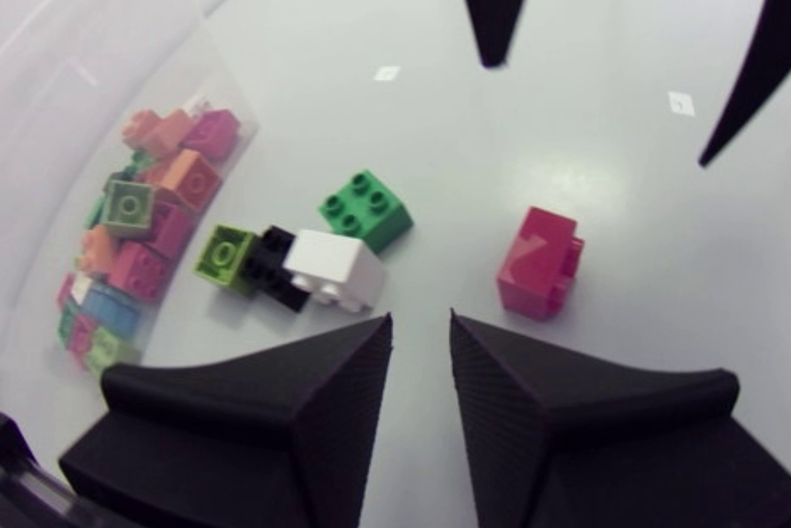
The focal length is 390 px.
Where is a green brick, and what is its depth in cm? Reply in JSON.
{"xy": [364, 210], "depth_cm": 17.4}
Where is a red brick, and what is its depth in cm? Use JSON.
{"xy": [540, 264], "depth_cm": 12.6}
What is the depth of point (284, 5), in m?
0.41
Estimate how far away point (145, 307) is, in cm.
19.4
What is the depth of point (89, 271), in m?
0.15
